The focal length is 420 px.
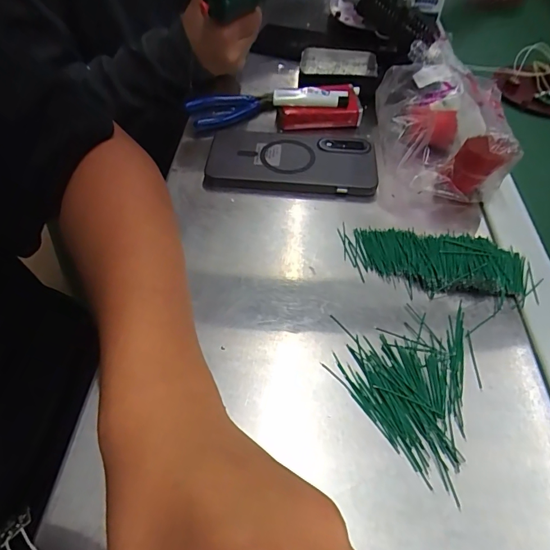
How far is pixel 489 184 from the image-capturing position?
1.247 feet

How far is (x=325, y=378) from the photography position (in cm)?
27.5

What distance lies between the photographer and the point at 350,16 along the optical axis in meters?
0.612

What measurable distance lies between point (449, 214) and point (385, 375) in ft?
0.676

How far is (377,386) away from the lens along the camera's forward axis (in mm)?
269

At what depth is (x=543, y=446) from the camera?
0.827ft

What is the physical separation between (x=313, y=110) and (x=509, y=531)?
0.395m

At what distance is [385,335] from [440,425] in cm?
6.8

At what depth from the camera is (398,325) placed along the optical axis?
303 mm

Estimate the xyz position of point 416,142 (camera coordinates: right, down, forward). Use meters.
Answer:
(0.124, -0.116, 0.368)

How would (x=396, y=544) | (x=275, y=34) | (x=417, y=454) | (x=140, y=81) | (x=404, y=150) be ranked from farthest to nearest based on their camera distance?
(x=275, y=34)
(x=140, y=81)
(x=404, y=150)
(x=417, y=454)
(x=396, y=544)

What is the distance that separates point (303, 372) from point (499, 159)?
253 mm

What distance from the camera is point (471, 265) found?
1.075 feet

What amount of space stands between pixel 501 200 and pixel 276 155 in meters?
0.216

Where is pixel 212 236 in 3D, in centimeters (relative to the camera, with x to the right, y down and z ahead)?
(-5.3, -3.3, 35.4)

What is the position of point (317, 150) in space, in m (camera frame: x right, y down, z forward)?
(0.042, -0.126, 0.420)

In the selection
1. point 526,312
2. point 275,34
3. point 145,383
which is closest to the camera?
point 145,383

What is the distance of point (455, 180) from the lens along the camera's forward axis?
39.1 cm

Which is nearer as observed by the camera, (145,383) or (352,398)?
(145,383)

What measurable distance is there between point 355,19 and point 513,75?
0.239 metres

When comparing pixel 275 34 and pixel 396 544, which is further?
pixel 275 34

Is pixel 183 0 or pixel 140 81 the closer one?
pixel 140 81

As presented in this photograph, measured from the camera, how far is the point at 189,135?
0.461 metres
